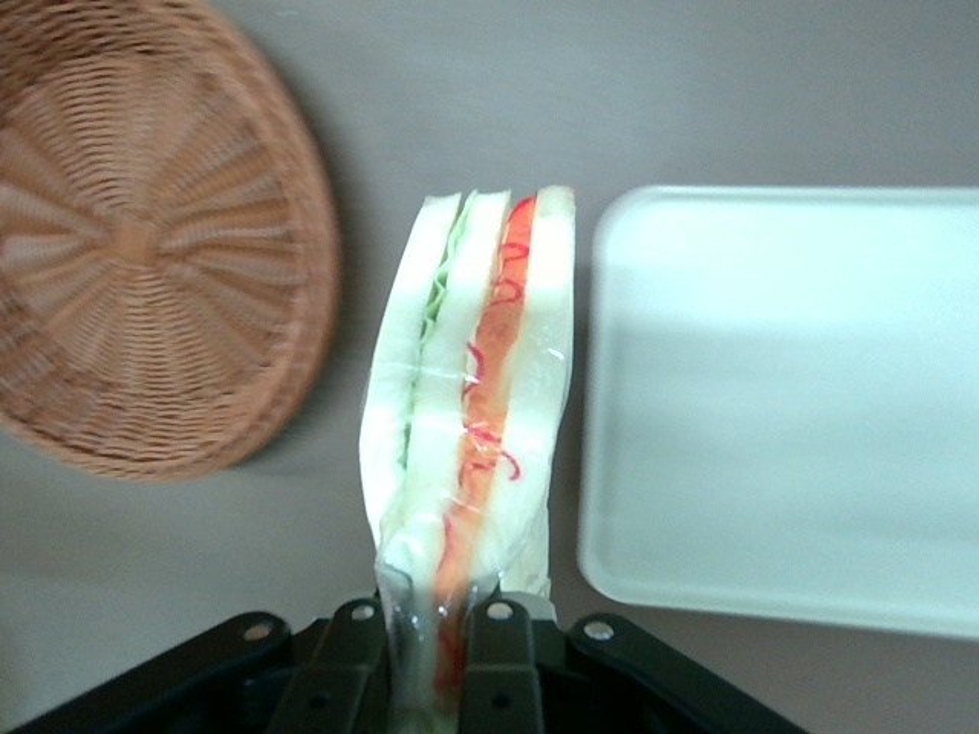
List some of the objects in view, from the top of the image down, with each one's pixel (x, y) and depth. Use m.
brown wicker basket: [169, 236], 0.370 m
white plastic tray: [782, 421], 0.358 m

